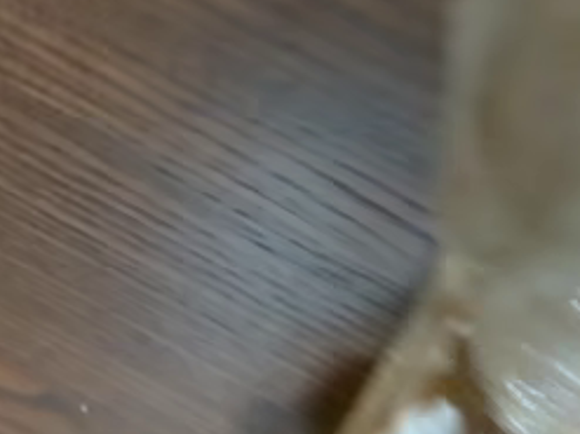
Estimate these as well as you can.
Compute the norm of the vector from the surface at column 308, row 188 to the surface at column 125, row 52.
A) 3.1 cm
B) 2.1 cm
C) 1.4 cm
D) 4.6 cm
D)

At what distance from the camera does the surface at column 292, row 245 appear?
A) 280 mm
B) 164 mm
B)

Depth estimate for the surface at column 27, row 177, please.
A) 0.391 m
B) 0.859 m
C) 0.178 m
C)

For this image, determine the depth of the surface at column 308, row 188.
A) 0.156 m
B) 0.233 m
A)

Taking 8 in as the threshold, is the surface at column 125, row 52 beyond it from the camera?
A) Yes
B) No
B)

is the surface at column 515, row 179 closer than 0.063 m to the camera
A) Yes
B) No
B)

